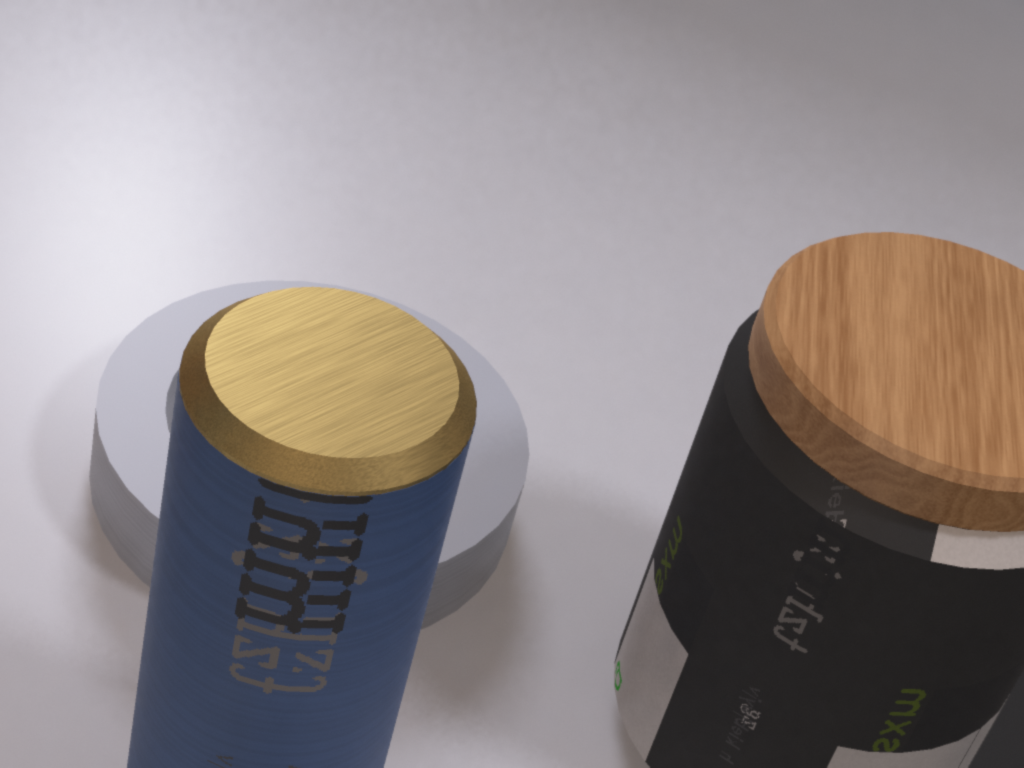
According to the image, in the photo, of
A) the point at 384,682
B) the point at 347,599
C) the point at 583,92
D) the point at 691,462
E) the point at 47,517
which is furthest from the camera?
the point at 583,92

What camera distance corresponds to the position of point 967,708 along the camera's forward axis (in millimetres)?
425

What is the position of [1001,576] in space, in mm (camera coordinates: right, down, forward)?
(97, 38, 393)

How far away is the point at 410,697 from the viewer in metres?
0.47

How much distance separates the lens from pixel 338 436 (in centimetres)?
33.4

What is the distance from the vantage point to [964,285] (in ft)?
1.40

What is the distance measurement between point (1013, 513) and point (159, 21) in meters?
0.38

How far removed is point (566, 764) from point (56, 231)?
224 millimetres

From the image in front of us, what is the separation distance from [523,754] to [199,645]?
12.4 centimetres

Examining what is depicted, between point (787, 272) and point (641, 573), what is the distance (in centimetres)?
12.6

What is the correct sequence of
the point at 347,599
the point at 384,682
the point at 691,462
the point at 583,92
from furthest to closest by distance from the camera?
the point at 583,92, the point at 691,462, the point at 384,682, the point at 347,599

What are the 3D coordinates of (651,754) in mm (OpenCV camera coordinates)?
(32, 86, 459)

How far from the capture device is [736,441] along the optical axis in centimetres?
40.8

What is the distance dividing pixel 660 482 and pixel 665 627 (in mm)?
104

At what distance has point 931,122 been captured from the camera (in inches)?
28.42

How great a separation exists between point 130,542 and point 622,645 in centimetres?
12.1

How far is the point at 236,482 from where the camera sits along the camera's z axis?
33.4cm

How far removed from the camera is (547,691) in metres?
0.48

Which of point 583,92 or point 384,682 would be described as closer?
point 384,682

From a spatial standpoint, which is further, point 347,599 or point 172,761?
point 172,761

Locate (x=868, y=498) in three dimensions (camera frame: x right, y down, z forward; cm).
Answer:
(7.0, 2.3, 39.0)

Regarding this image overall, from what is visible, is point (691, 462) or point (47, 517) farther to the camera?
point (47, 517)

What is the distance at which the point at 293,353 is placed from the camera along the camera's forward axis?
1.141 ft
